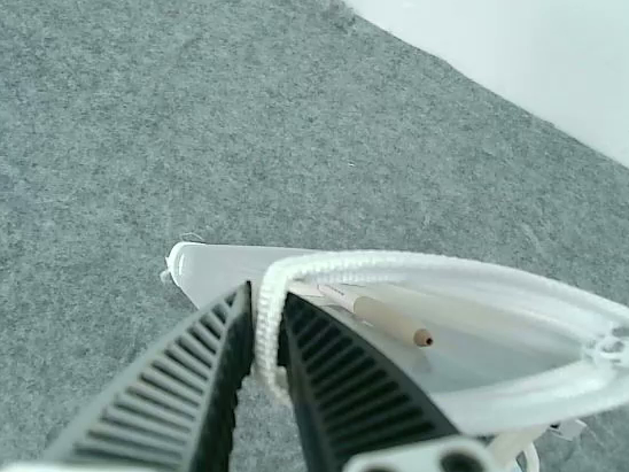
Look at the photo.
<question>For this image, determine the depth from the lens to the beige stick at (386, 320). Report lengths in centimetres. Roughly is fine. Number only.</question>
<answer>16</answer>
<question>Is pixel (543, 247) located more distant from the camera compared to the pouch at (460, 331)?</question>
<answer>yep</answer>
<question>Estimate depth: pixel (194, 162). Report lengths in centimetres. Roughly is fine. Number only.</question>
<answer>35</answer>
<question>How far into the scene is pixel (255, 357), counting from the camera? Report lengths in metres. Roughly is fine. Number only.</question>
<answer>0.13</answer>
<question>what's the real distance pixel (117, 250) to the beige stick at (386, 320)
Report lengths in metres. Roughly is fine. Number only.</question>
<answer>0.20</answer>
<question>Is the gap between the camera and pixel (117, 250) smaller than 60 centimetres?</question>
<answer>yep</answer>
